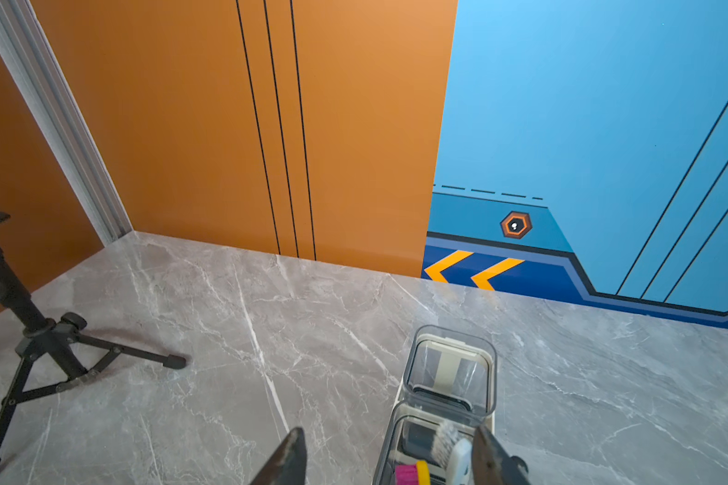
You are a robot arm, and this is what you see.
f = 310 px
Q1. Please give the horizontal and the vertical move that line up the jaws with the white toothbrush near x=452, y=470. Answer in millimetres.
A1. Right: 27 mm / down: 47 mm.

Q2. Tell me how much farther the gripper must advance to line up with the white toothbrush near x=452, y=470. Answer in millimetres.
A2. Approximately 21 mm.

